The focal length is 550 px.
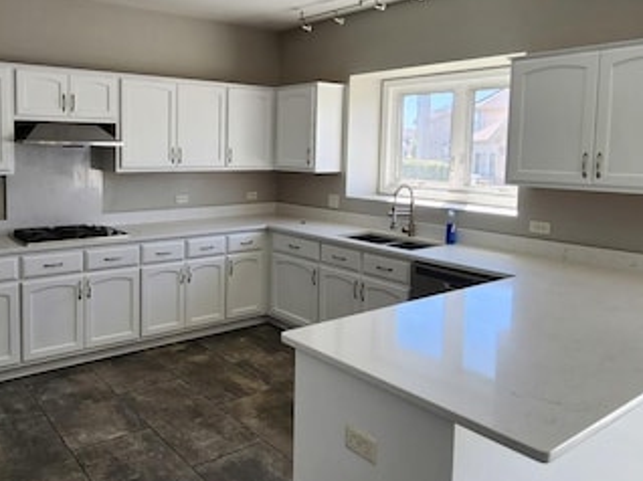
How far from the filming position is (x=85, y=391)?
3.32m

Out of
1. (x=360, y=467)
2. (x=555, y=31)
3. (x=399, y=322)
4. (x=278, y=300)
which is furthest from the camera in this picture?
(x=278, y=300)

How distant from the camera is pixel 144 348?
13.2ft

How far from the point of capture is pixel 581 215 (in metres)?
3.53

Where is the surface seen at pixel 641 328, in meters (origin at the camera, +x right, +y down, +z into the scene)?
(1.11, 0.30, 2.33)

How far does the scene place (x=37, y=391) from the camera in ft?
10.7

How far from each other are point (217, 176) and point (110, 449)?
2.73 meters

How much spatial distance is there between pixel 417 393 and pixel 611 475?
45.8 inches

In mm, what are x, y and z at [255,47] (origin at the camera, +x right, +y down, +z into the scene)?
(-643, -1824, 5033)

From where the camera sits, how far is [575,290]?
2.90 meters

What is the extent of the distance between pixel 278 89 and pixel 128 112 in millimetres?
1461

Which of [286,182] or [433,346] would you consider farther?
[286,182]

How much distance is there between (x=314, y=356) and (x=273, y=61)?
13.1 ft

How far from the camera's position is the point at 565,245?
361 centimetres

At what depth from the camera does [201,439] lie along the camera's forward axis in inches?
115

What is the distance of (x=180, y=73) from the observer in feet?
14.7

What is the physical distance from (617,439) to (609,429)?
0.08 metres

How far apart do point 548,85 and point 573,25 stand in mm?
501

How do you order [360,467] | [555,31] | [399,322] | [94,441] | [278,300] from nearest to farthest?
[360,467] < [399,322] < [94,441] < [555,31] < [278,300]

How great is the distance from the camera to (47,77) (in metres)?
3.38

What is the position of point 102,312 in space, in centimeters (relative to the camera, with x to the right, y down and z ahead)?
(-154, 50, 367)

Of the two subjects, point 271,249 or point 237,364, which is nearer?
point 237,364

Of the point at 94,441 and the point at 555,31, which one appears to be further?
the point at 555,31
